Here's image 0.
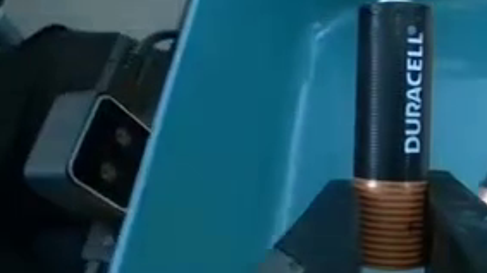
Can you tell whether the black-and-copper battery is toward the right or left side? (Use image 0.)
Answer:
right
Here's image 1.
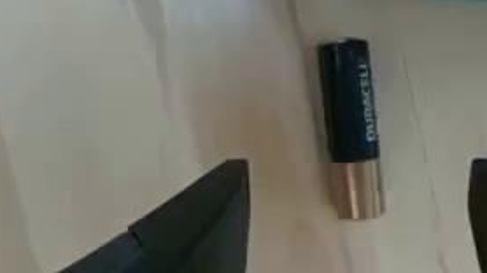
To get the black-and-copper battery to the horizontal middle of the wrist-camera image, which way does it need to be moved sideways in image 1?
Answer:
left
